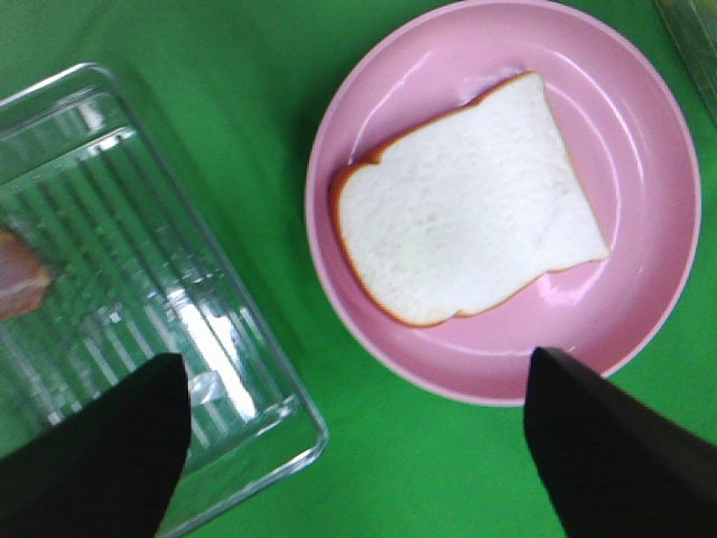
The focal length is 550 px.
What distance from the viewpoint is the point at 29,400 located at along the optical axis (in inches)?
10.82

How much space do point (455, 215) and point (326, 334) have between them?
0.093 meters

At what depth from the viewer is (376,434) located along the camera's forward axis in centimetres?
30.6

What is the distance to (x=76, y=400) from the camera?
27.8 centimetres

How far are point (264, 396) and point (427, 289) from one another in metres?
0.103

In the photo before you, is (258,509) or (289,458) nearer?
(289,458)

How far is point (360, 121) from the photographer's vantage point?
11.05 inches

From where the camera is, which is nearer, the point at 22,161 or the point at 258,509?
the point at 22,161

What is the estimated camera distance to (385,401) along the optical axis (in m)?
0.305

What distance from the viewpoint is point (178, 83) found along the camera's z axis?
278 mm

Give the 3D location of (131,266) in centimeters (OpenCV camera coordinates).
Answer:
(-11.3, 1.1, 27.9)

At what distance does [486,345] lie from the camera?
0.306 meters

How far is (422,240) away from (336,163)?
5.8cm

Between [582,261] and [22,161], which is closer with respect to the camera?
[22,161]

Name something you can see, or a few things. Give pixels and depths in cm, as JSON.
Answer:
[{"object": "flat bread slice", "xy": [471, 201], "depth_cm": 27.9}, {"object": "pink plate", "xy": [672, 146], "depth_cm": 29.9}]

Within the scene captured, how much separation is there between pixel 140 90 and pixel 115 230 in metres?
0.070

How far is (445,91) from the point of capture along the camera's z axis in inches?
11.49

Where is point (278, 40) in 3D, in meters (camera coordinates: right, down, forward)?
(-0.040, -0.104, 0.285)
